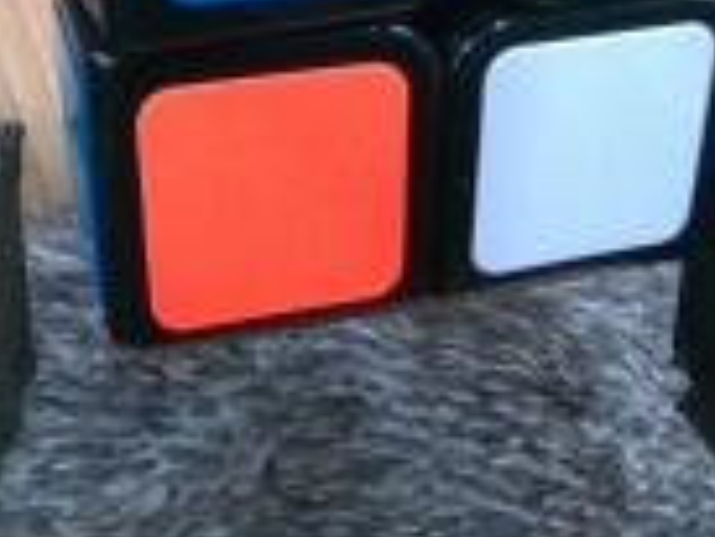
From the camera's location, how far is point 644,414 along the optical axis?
174mm

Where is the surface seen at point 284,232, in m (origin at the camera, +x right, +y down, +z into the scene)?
(-0.005, -0.002, 0.070)

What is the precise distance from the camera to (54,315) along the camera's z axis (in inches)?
7.39

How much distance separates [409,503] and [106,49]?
0.117m

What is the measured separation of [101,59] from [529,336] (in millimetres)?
129

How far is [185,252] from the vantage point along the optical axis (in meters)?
0.068

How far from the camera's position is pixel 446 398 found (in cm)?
17.4

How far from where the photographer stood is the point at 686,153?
0.248ft

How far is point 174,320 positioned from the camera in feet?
0.232

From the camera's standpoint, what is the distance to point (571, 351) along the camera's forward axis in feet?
0.590

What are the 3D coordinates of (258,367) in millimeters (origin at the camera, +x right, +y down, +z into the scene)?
(-16, 15, 179)

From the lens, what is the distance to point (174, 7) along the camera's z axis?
58mm

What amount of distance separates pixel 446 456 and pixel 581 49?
4.26 inches

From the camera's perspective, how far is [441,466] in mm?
169

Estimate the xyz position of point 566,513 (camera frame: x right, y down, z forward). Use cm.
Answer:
(2.8, 3.3, 16.4)
